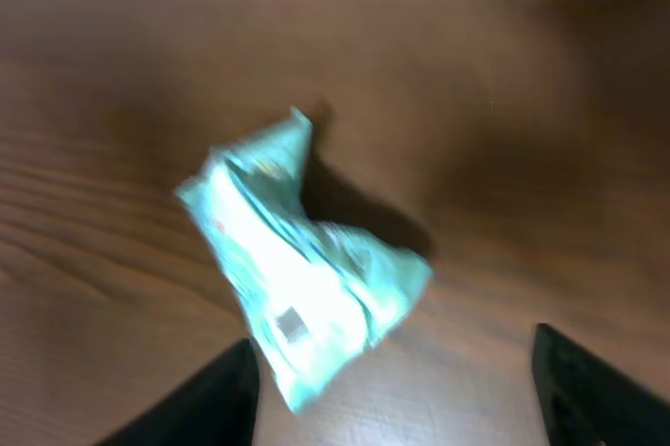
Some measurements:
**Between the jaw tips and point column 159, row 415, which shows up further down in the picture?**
Point column 159, row 415 is further down in the picture.

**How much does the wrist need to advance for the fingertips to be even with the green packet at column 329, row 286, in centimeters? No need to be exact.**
6 centimeters or so.

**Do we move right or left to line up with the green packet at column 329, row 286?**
The green packet at column 329, row 286? left.

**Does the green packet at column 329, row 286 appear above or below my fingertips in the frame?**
In the frame, the green packet at column 329, row 286 is above the fingertips.

